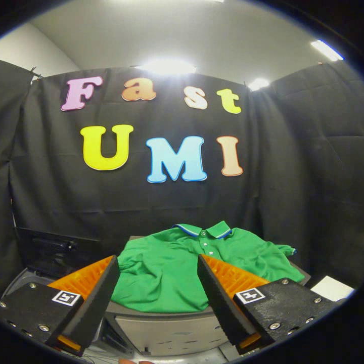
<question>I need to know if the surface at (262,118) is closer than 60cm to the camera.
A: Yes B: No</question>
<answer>B</answer>
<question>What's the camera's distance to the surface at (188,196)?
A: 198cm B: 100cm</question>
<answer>B</answer>
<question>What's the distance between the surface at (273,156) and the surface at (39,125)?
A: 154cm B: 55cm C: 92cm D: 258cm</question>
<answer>A</answer>
